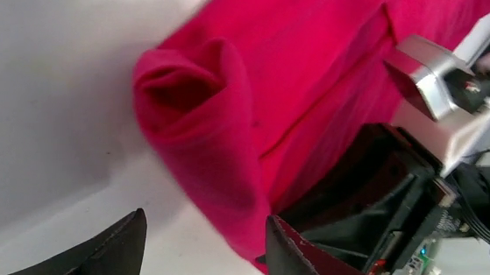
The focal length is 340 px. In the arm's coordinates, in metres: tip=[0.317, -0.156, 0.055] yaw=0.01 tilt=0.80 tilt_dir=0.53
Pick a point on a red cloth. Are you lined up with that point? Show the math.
Red cloth: pixel (308, 81)
Spot straight below the gripper: (149, 181)
Error right in the picture ≈ 0.117 m
Error up in the picture ≈ 0.035 m
Picture right, in the arm's axes = (cos(yaw), sin(yaw)) = (cos(0.01), sin(0.01)) = (1.000, 0.010)
Picture up, in the arm's axes = (-sin(yaw), cos(yaw)) = (-0.010, 1.000)
Move = error right * picture right + error up * picture up = 0.117 * (1.000, 0.010) + 0.035 * (-0.010, 1.000) = (0.117, 0.036) m
New position = tip + move = (0.317, -0.156) + (0.117, 0.036) = (0.434, -0.120) m
Distance to move = sqrt(0.117^2 + 0.036^2) = 0.122 m
Lined up (within 0.02 m)? 0.122 >= 0.02, so no
